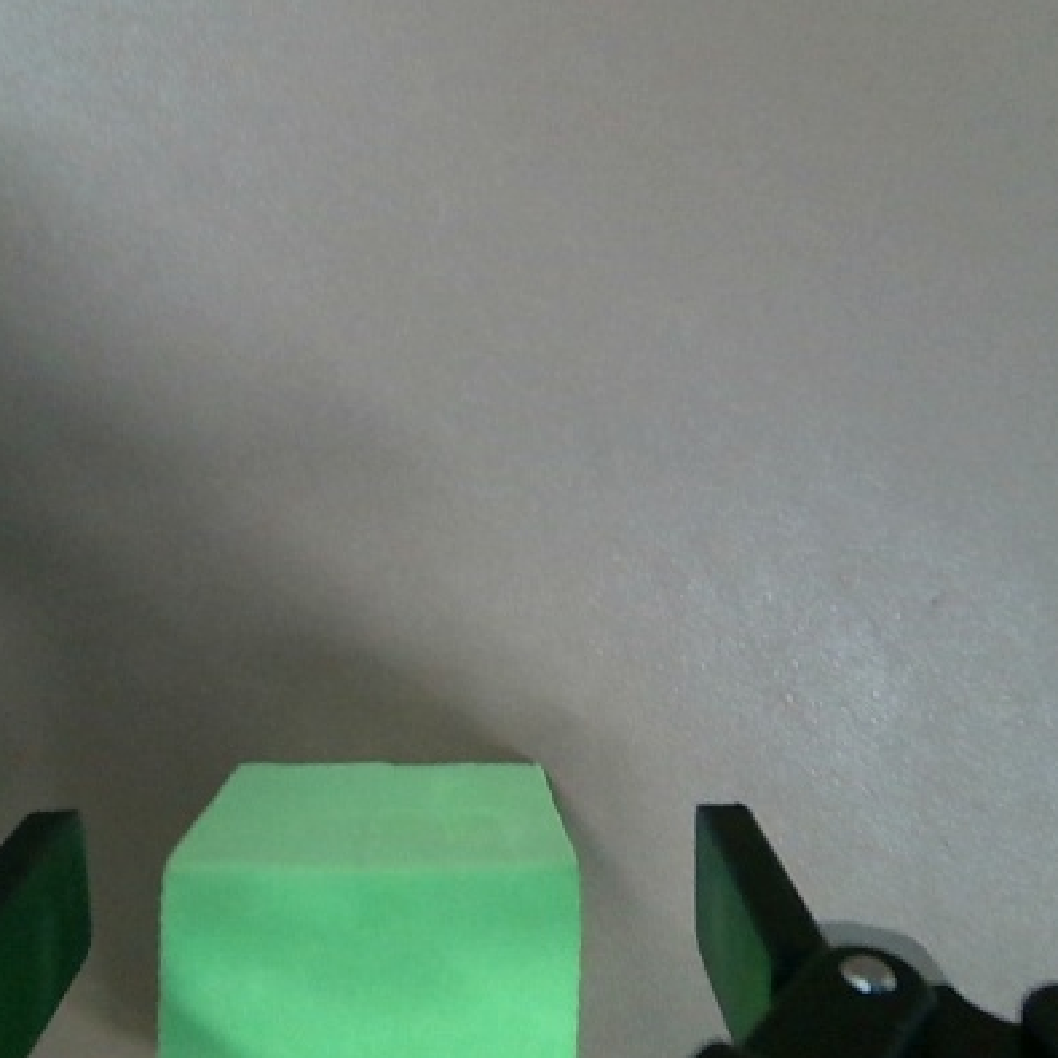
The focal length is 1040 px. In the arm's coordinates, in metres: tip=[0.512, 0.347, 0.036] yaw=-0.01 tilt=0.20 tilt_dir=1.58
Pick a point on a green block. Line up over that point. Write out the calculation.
Green block: at (373, 930)
Where the gripper would land: (393, 826)
Offset right in the picture ≈ -0.002 m
Offset up in the picture ≈ -0.009 m
Picture right, in the arm's axes = (cos(yaw), sin(yaw)) = (cos(-0.01), sin(-0.01)) = (1.000, -0.010)
Picture up, in the arm's axes = (-sin(yaw), cos(yaw)) = (0.010, 1.000)
Move = offset right · picture right + offset up · picture up = -0.002 · (1.000, -0.010) + (-0.009) · (0.010, 1.000) = (-0.002, -0.009) m
Goal = tip + move = (0.512, 0.347) + (-0.002, -0.009) = (0.510, 0.338) m
Length of the move = √((-0.002)² + (-0.009)²) = 0.009 m
Lined up to begin with (within 0.02 m)? 0.009 < 0.02, so yes
